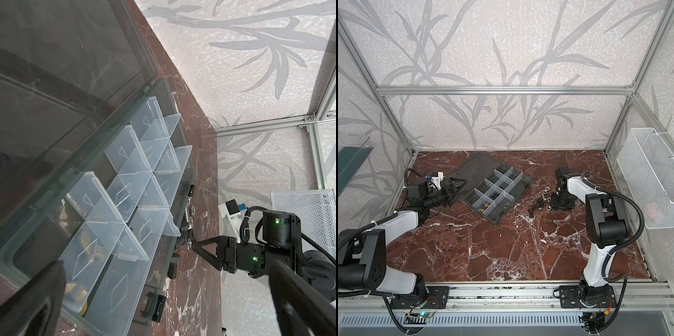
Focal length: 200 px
L/R of the blue plug at x=242, y=208 w.r.t. gripper: right
the blue plug at x=242, y=208 forward distance from tips along the gripper's pointing direction: 319 mm
